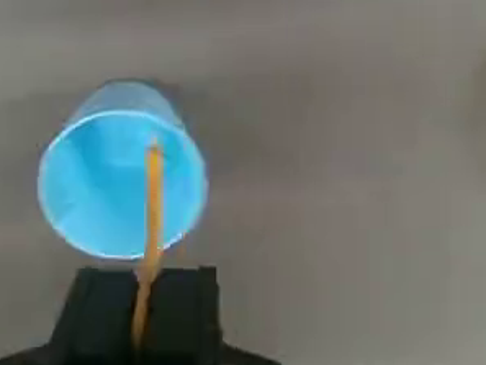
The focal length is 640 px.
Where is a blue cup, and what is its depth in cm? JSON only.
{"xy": [94, 164], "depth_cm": 36.8}
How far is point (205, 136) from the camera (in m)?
0.379
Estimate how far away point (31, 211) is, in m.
0.386
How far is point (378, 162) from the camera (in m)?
0.393
